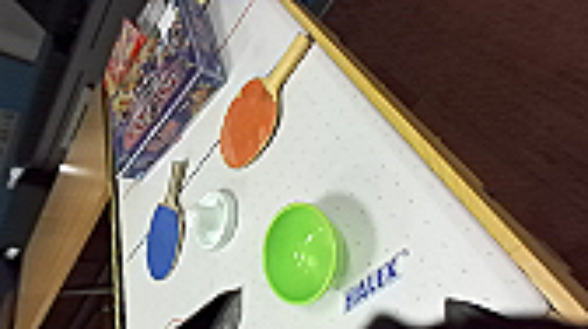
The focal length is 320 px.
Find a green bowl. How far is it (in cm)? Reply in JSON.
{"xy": [302, 253], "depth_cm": 39.6}
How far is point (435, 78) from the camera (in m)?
1.145
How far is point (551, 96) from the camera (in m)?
0.886
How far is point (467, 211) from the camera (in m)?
0.282
